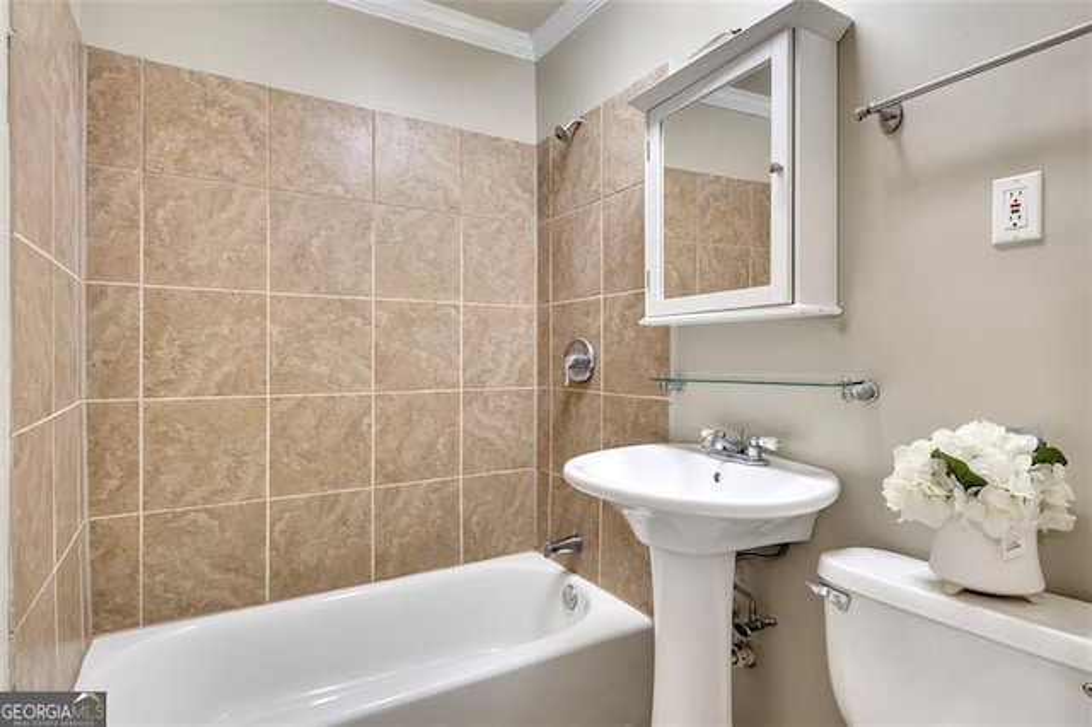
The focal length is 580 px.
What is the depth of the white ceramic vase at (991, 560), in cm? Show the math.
Edges: (929, 553), (1042, 570)
Real size ~ 16.9 cm
Apparent size = sqrt((1042 - 929)**2 + (570 - 553)**2) = 114 px
Depth = focal length * real size / apparent size = 580 * 16.9 / 114 = 86.0 cm
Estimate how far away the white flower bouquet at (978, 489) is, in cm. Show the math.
Edges: (882, 482), (1074, 524)
Real size ~ 28.6 cm
Apparent size = sqrt((1074 - 882)**2 + (524 - 482)**2) = 197 px
Depth = focal length * real size / apparent size = 580 * 28.6 / 197 = 84.2 cm
